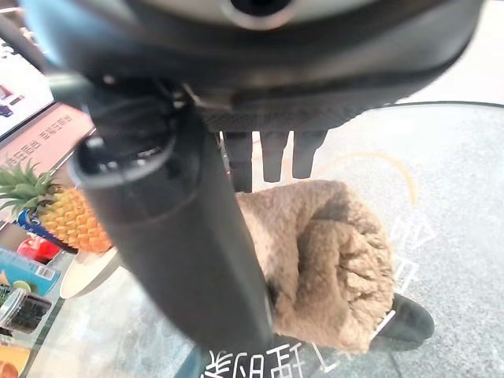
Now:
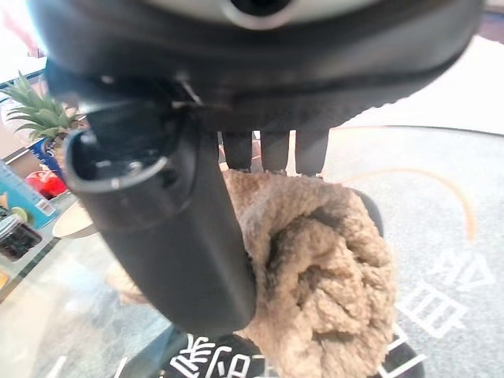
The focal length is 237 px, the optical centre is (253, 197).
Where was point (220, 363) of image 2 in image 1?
[241, 367]
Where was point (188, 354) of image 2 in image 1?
[214, 368]
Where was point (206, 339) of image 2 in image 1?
[225, 352]
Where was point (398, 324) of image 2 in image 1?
hidden
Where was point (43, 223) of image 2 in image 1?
[47, 288]
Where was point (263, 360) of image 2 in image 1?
[275, 353]
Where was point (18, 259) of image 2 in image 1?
[34, 329]
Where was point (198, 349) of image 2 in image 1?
[220, 361]
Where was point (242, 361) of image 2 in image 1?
[259, 359]
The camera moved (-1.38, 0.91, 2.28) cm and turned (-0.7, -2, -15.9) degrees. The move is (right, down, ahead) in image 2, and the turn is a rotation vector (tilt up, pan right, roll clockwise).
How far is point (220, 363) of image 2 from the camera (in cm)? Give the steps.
Same point in image 1: (241, 367)
Lens distortion: small
With the camera's turn undone = (241, 367) rotated by (0.7, 2, 15.9) degrees = (204, 353)
Shift in x = 204 - 220 = -16 px
Pixels from centre = 204 - 253 = -49 px
Depth = (focal length * move right - pixels from centre * move ahead) / shift = (237 * (-1.38) - (-49) * 2.28) / (-16) = (-327.06 - (-111.72)) / (-16) = -215.34 / (-16) = 13.5 cm
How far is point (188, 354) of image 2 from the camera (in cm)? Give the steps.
Same point in image 1: (214, 368)
Lens distortion: small
With the camera's turn undone = (214, 368) rotated by (0.7, 2, 15.9) degrees = (179, 347)
Shift in x = 179 - 188 = -9 px, too small to triangulate
Depth: about 15.7 cm
